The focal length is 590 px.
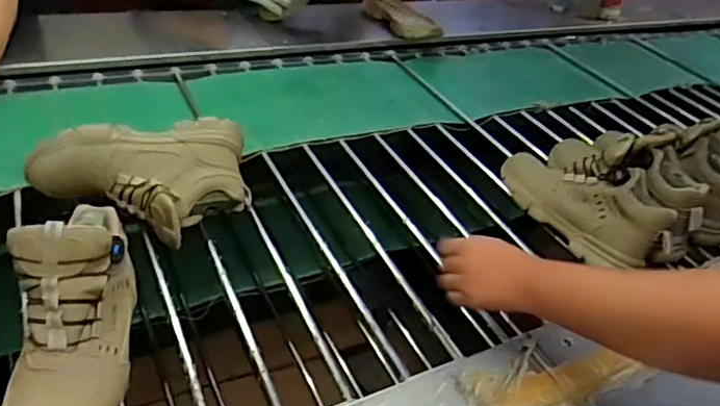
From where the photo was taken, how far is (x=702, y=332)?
49.8cm

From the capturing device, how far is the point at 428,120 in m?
1.11

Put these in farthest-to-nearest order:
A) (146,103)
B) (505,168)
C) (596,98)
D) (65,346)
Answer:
(596,98)
(146,103)
(505,168)
(65,346)

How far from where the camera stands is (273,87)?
1.14m

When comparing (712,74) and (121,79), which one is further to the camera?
(712,74)

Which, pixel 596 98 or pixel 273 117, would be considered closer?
pixel 273 117

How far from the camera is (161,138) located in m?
0.80

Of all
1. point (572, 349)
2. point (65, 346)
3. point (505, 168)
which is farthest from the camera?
point (505, 168)

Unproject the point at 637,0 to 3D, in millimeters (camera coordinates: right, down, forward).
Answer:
(918, -670, 1913)

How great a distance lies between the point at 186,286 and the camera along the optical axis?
3.581 feet

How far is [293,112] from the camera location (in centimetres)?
108.7

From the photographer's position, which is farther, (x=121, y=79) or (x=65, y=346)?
(x=121, y=79)

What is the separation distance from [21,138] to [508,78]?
39.33 inches

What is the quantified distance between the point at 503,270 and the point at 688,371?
19.3cm

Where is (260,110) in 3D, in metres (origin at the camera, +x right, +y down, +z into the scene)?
(-0.183, -0.170, 1.087)

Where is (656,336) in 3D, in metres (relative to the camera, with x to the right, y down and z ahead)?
(0.272, 0.123, 0.537)

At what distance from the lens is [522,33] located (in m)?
1.55

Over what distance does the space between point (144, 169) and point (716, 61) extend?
1569 millimetres

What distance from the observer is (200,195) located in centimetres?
78.2

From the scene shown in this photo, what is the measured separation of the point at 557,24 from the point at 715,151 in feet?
2.93

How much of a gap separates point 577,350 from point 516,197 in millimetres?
292

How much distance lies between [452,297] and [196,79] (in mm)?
709

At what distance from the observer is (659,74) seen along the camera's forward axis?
1.47 m
